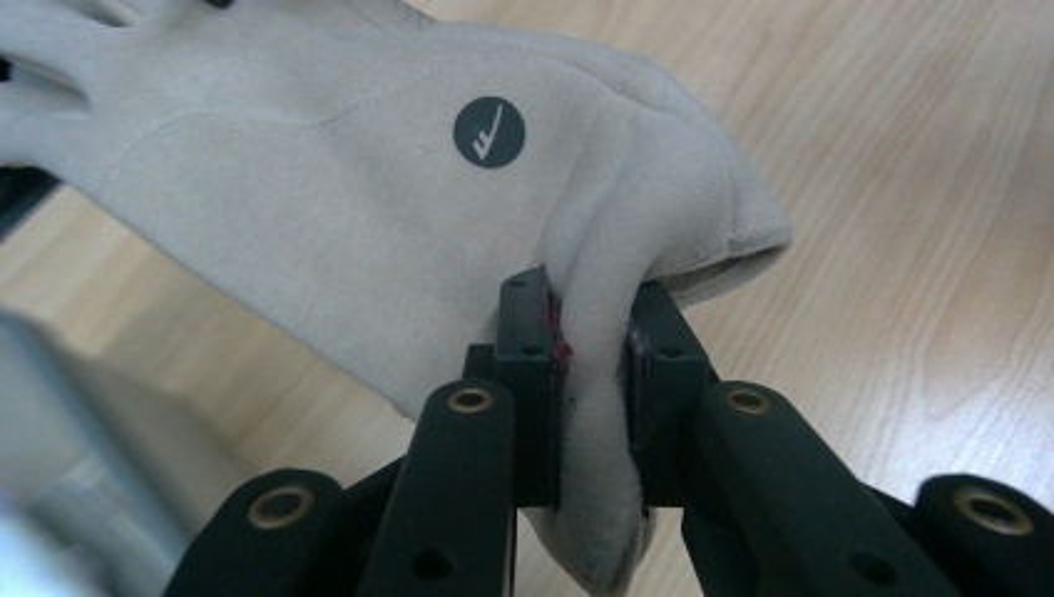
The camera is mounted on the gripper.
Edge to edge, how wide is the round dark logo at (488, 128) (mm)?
14mm
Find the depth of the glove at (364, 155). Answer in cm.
11.0cm
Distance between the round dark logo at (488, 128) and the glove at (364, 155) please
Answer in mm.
26mm
